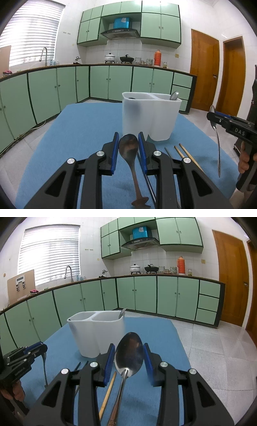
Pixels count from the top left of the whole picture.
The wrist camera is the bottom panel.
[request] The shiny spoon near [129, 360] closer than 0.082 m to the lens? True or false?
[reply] false
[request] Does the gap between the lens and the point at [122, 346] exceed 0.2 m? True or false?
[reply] false
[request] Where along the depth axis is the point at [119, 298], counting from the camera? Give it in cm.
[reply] 217.9 cm
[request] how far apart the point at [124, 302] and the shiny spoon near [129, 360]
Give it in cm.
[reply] 210.5 cm
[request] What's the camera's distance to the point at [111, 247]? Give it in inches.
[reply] 71.8 in
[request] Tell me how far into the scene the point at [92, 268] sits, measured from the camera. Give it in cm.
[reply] 199.6 cm
